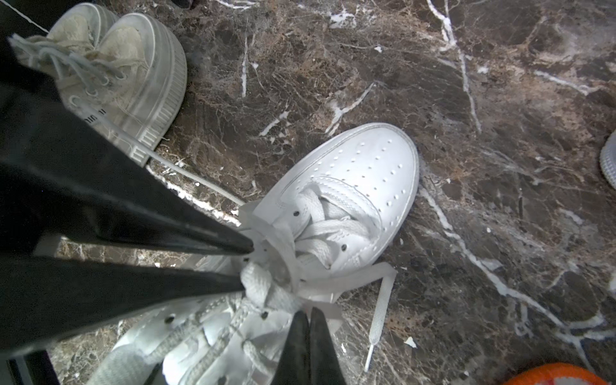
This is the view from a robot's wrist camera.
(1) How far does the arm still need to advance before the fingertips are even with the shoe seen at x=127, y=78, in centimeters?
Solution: Around 18.5 cm forward.
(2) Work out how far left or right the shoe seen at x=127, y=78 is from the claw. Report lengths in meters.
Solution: Around 0.184 m left.
